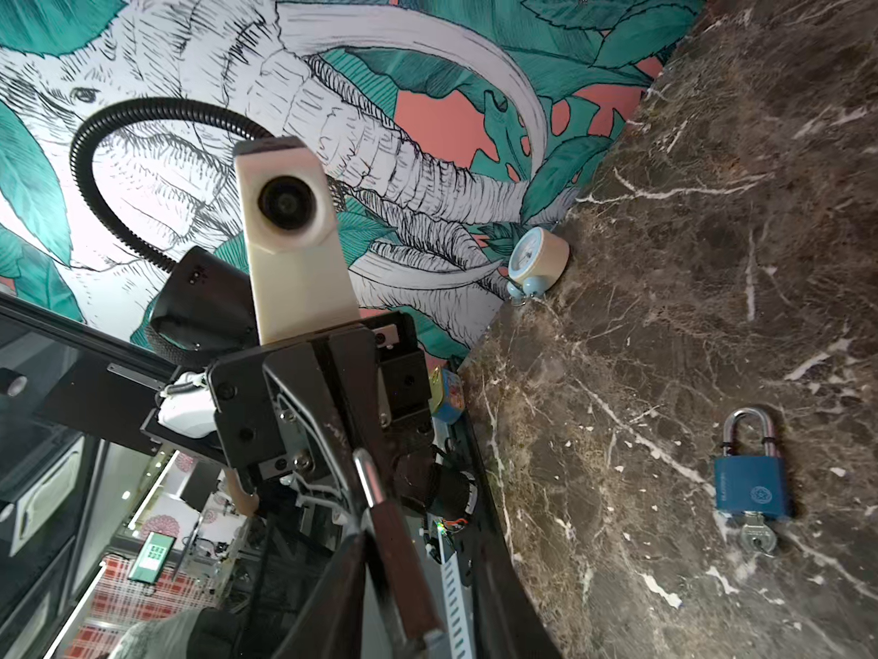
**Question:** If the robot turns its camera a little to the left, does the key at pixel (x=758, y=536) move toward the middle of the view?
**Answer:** No.

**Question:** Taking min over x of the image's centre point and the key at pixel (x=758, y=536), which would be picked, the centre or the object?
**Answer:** The centre.

